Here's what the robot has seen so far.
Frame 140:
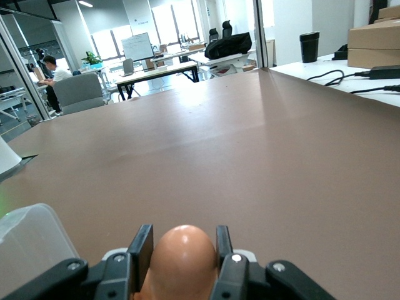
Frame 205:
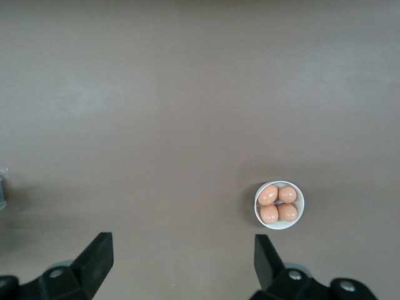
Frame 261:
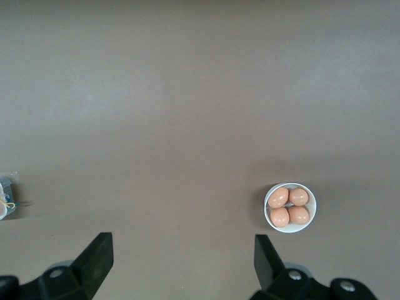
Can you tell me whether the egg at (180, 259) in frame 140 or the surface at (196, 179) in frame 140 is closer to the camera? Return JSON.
{"value": "egg at (180, 259) in frame 140"}

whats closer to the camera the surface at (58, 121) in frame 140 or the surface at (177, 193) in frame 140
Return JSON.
{"value": "surface at (177, 193) in frame 140"}

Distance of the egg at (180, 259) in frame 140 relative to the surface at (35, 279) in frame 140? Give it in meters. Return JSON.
{"value_m": 0.071}

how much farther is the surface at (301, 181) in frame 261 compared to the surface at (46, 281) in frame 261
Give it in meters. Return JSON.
{"value_m": 0.485}

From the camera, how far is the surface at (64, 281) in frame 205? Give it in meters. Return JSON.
{"value_m": 0.100}

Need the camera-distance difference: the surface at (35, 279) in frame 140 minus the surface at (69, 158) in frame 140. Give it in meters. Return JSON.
{"value_m": -0.554}

